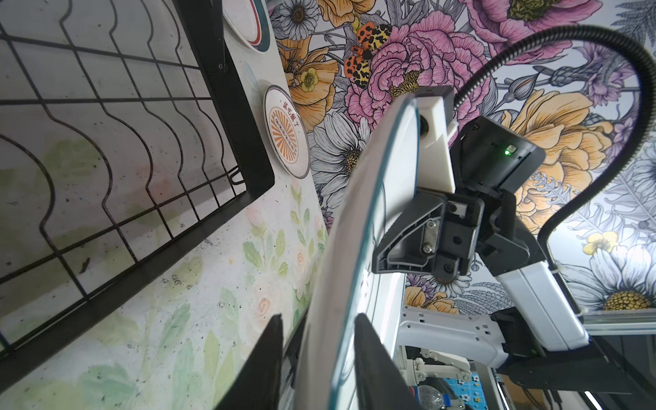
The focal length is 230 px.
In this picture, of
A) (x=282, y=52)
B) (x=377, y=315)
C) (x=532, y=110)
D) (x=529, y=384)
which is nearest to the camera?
(x=377, y=315)

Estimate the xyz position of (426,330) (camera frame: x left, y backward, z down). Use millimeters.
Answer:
(-188, -404, 220)

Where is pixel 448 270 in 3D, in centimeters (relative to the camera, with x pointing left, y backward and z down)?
(-11.1, -19.8, 5.9)

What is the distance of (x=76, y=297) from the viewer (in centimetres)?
16.6

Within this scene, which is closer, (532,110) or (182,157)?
(182,157)

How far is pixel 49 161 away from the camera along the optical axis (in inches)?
6.49

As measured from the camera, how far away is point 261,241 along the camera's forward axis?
0.384 m

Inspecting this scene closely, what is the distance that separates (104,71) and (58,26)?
0.114 ft

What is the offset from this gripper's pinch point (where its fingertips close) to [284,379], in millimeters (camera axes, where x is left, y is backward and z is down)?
(55, -269, 218)

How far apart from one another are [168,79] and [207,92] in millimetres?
51

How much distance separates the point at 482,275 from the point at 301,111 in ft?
2.301

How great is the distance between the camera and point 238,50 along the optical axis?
1.415 ft

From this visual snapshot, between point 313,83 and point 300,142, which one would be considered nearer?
point 300,142

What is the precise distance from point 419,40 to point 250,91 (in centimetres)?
45.7

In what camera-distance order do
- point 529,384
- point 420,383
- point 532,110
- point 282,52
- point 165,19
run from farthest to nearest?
point 420,383 → point 282,52 → point 532,110 → point 529,384 → point 165,19

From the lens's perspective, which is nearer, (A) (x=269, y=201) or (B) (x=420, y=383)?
(A) (x=269, y=201)

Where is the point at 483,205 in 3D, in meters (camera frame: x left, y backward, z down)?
(-0.134, -0.188, 0.006)

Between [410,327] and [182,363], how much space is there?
35.5 centimetres

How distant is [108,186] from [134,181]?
2.1 centimetres

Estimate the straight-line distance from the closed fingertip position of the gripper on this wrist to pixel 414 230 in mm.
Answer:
111

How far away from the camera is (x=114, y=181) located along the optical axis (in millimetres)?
199

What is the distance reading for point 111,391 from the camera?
0.175 meters

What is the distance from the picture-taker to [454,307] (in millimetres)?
701

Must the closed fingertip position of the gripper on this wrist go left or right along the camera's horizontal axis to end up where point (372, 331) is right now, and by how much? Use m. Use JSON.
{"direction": "right", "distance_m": 0.020}

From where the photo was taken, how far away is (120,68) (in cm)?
21.7

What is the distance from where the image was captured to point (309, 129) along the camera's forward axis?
725 mm

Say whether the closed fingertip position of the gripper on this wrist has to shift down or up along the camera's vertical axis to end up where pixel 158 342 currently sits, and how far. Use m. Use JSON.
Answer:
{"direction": "down", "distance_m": 0.074}
